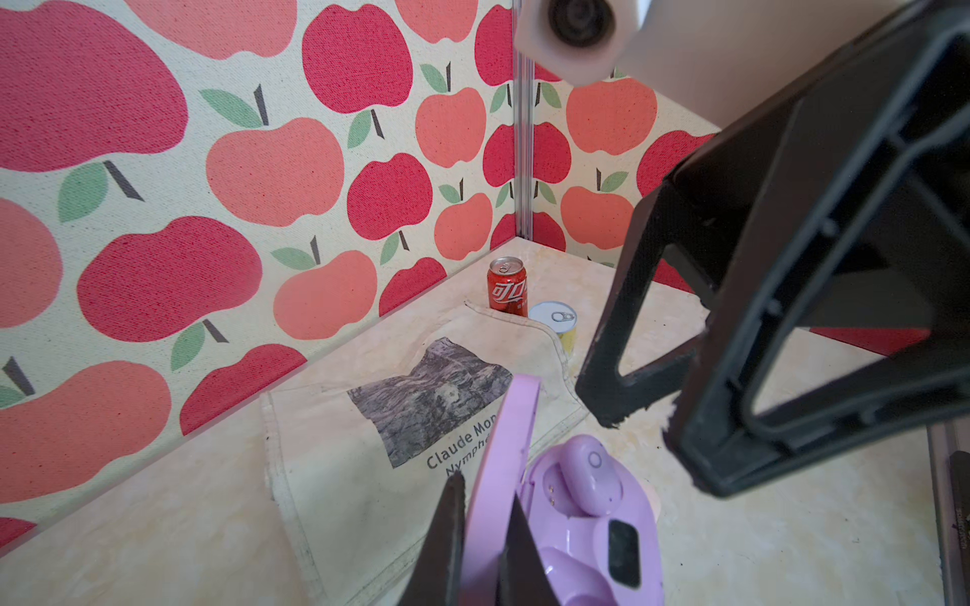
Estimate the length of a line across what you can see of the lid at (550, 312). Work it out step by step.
Real size ≈ 6.8 cm
Edge pixels: (535, 304), (574, 325)
Apparent size = √((574 - 535)² + (325 - 304)²) = 44 px
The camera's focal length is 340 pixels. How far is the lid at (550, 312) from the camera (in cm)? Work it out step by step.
Distance from the camera = focal length × real size / apparent size = 340 × 6.8 / 44 = 52.5 cm
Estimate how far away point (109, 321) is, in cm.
41.3
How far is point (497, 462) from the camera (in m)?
0.080
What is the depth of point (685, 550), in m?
0.325
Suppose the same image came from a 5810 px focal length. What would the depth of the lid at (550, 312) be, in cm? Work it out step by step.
Distance from the camera = focal length × real size / apparent size = 5810 × 6.8 / 44 = 897.9 cm
